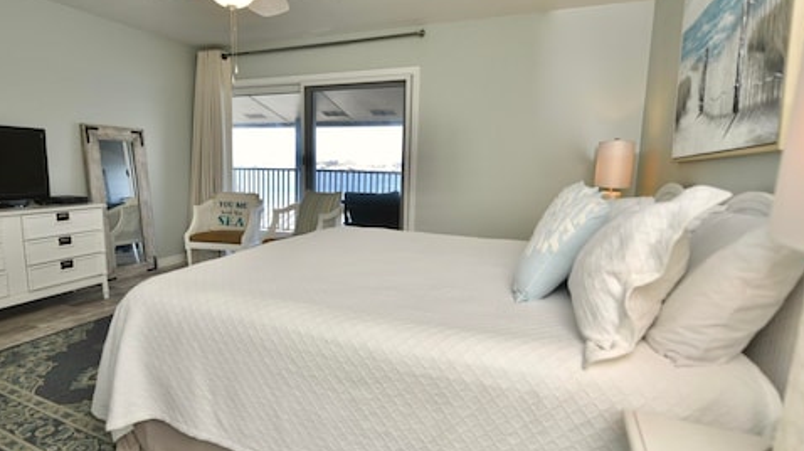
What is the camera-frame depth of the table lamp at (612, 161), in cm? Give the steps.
Opposite edges: (614, 138), (614, 191)
Physical size across the line of sight ≈ 35.0 cm
Apparent size = 191 − 138 = 53 px
Focal length ≈ 410 px
Depth = focal length × physical size ÷ apparent size = 410 × 35.0 ÷ 53 = 270.8 cm
